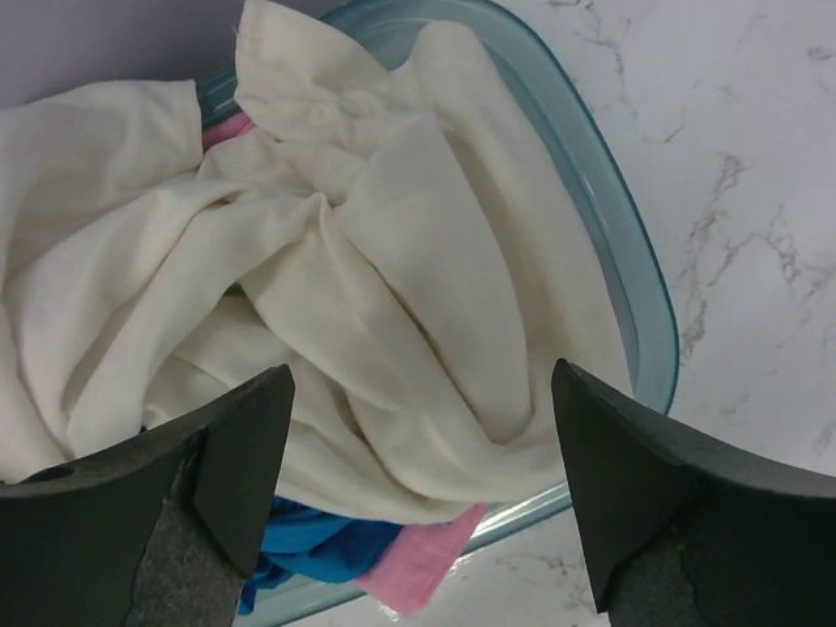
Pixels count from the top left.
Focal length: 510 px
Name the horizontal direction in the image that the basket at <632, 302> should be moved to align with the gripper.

left

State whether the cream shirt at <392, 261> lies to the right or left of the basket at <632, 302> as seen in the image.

left

